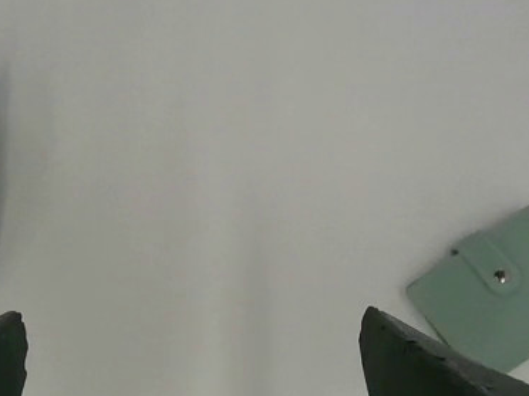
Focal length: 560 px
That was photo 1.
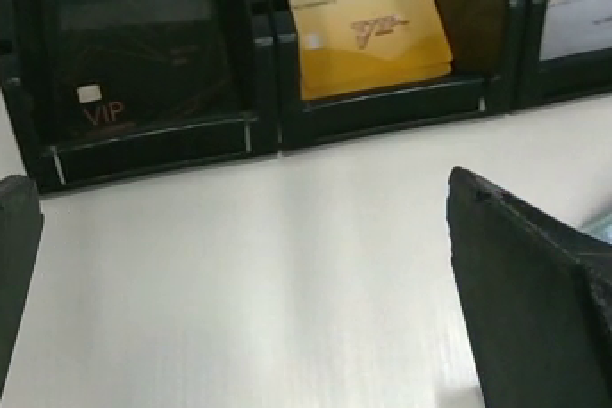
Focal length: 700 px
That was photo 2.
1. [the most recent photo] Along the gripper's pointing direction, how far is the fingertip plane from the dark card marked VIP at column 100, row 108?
Around 14.9 centimeters
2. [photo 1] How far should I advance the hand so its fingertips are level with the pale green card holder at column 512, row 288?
Around 12.9 centimeters
